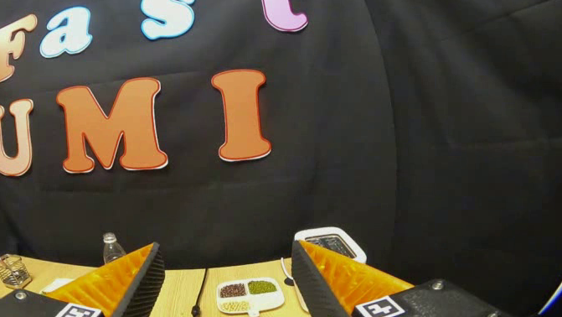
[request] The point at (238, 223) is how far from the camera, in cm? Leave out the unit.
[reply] 83.5
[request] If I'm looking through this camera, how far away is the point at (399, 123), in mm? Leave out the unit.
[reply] 938
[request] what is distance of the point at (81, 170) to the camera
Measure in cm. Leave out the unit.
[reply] 68.1
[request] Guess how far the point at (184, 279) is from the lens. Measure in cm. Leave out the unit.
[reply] 66.8
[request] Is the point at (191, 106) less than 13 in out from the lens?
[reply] no
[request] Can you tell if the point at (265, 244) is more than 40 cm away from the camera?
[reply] yes
